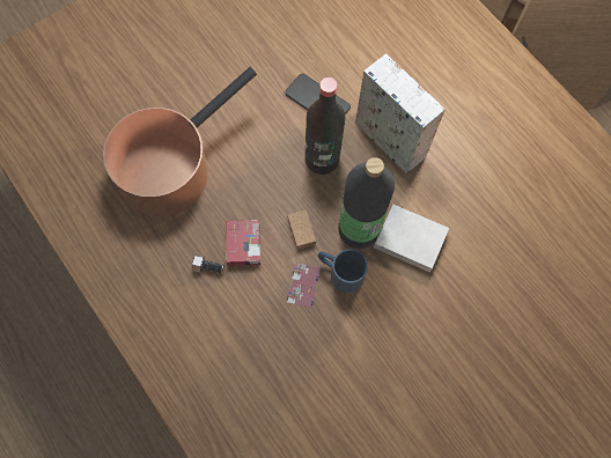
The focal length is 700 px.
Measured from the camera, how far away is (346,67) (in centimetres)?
162.1

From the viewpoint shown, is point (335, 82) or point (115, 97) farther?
point (115, 97)

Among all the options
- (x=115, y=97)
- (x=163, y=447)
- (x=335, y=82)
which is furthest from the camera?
(x=163, y=447)

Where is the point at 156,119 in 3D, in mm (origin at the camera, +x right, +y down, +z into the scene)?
(-315, -232, 1489)

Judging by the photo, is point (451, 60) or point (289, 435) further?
point (451, 60)

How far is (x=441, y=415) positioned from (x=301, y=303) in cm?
34.9

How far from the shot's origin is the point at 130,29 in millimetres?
1649

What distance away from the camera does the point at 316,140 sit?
1.388m

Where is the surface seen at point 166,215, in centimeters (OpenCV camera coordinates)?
(-29.6, -2.8, 148.8)

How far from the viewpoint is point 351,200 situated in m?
1.268

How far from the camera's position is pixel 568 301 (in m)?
1.440

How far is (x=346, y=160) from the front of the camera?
5.056ft

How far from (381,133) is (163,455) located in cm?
109.9

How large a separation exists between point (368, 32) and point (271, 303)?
26.97 inches

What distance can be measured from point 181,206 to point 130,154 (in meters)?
0.181

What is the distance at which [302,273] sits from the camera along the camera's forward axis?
1.450 m

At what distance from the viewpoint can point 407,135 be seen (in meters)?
1.408

